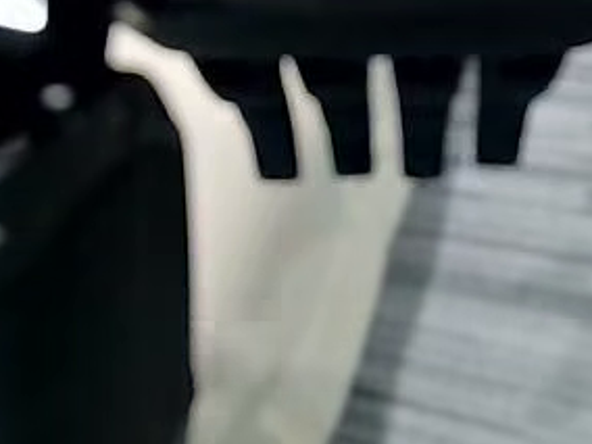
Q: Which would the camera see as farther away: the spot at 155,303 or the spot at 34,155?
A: The spot at 155,303.
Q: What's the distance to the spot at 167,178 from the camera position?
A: 8.3 cm.
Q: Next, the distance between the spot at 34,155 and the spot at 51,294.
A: 1.6 cm.
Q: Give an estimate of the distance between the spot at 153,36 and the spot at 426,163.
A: 6.3 cm.
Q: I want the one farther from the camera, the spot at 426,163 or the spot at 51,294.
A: The spot at 426,163.
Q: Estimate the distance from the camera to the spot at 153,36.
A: 7.1 cm.
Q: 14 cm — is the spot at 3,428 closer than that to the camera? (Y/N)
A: Y.
